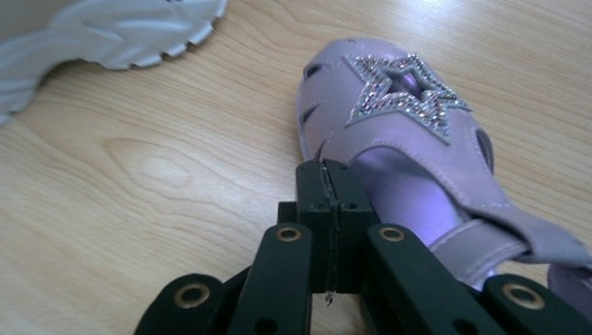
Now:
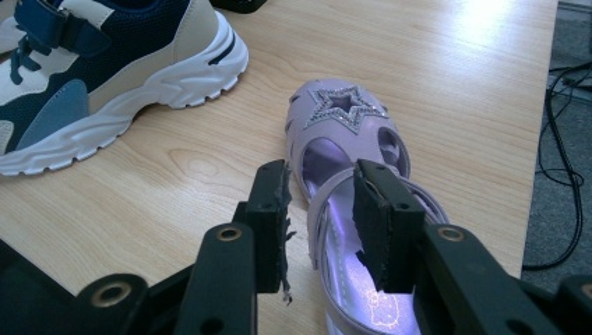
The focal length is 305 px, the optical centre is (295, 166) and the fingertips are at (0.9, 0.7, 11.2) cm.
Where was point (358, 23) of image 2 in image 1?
out of view
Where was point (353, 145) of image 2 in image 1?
[445, 163]
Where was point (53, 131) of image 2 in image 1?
out of view
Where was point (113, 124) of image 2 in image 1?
[4, 94]
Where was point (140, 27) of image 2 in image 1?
out of view
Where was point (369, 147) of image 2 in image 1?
[471, 166]
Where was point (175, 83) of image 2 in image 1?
[109, 27]
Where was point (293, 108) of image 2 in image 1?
[316, 84]
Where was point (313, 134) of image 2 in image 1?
[367, 137]
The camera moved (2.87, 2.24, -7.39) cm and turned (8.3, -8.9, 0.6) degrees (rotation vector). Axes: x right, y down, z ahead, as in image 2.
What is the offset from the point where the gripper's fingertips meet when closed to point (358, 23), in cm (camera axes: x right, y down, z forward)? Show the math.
Match in image 1: out of view, so can't triangulate
Depth by eye ≈ 30.5 cm
Right of the camera ≈ 6.3 cm
Down from the camera ≈ -14.5 cm
Offset = (right, down, depth) - fingertips = (6.3, -14.5, 30.5) - (0.9, 0.7, 11.2) = (5.4, -15.2, 19.3) cm
Between the fingers? no
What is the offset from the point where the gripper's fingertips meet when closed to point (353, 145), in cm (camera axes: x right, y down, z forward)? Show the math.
Match in image 1: (445, 163)
Lens distortion: small
Without the rotation = (445, 163) rotated by (-8.3, 8.9, -0.6) degrees = (511, 207)
Parallax in x = 511 - 353 = 158 px
Pixels from centre = 511 - 295 = 216 px
Depth = (focal length * move right - pixels from centre * move ahead) / parallax = (305 * 2.87 - 216 * (-7.39)) / 158 = (875.35 - (-1596.24)) / 158 = 2471.59 / 158 = 15.6 cm
Right of the camera = (x - centre x) * depth / focal length = (353 - 295) * 15.6 / 305 = 3.0 cm
Down from the camera = (y - centre y) * depth / focal length = (145 - 166) * 15.6 / 305 = -1.1 cm
Offset = (right, down, depth) - fingertips = (3.0, -1.1, 15.6) - (0.9, 0.7, 11.2) = (2.1, -1.8, 4.4) cm
Between the fingers? no
